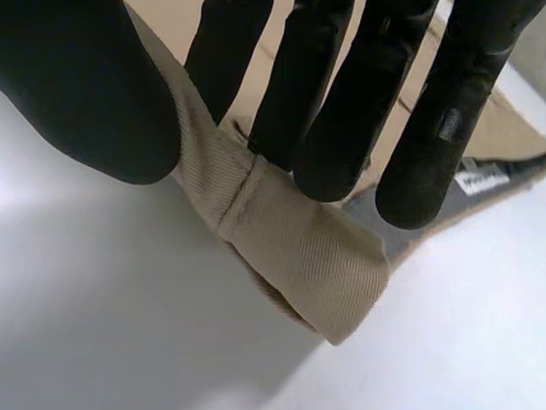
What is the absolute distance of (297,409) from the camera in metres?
0.17

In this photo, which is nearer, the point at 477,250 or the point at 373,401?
the point at 373,401

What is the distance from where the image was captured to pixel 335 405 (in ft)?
0.58

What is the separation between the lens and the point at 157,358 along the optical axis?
0.15 metres

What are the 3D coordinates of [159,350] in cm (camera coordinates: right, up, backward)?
(-3.6, -4.6, -15.5)

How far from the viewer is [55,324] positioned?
14.4cm

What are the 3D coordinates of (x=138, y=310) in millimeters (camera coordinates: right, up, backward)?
(-43, -34, -158)

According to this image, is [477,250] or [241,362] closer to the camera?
[241,362]

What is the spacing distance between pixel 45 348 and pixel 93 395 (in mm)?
19

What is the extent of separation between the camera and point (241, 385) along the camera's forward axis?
0.16m

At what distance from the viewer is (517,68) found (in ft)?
2.03

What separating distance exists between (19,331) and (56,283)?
1.8cm

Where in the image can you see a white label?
[477,180]

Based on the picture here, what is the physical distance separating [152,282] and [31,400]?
2.00 inches

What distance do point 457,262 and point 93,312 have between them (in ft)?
0.65

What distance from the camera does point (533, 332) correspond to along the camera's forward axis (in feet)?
0.90

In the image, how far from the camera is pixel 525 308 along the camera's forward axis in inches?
11.14

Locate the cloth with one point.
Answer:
(290, 243)

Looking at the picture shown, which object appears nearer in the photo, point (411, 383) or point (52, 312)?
point (52, 312)
